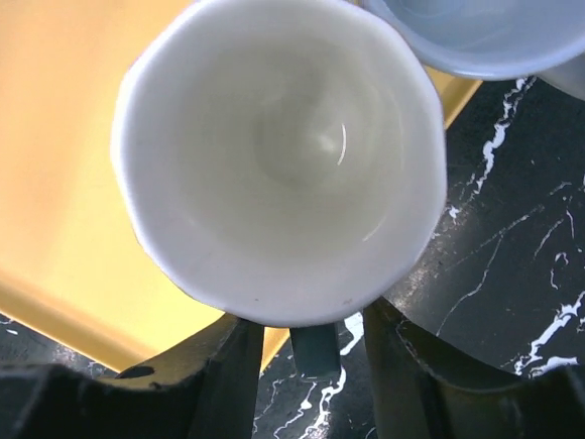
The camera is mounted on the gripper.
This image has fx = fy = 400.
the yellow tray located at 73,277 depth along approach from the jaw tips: 0.052 m
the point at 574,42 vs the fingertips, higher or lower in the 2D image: higher
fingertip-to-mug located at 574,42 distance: 0.111 m
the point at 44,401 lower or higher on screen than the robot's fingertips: lower
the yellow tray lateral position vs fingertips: left 0.140 m
